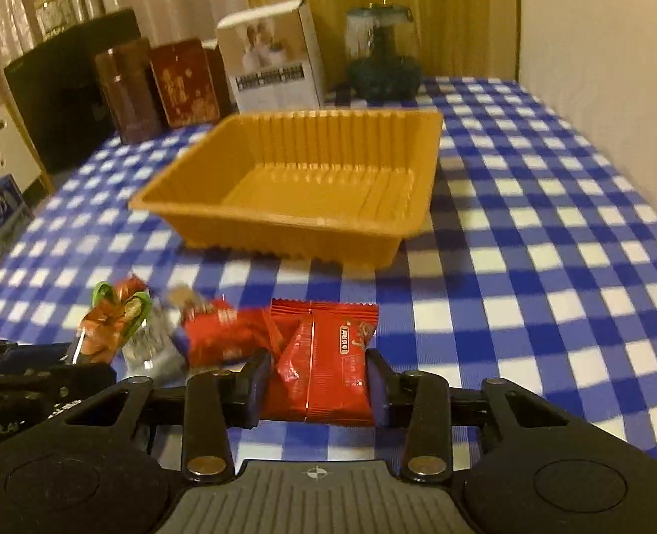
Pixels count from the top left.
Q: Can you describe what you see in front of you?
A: I see a table covered with a checked cloth, with an empty yellow plastic tray in the middle. Close to my black gripper are some small wrapped items, including a shiny red packet between my jaws. Behind the tray are a few boxes, a brown container and a clear jar-like object.
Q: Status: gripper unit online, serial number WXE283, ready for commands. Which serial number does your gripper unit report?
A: WXE283
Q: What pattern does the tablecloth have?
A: Blue and white checks
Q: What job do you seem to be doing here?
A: Picking up small wrapped packets, probably to put in the tray
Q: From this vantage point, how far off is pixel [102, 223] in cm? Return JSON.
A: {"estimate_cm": 43}
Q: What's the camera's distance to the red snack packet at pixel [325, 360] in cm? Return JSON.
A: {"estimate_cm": 13}
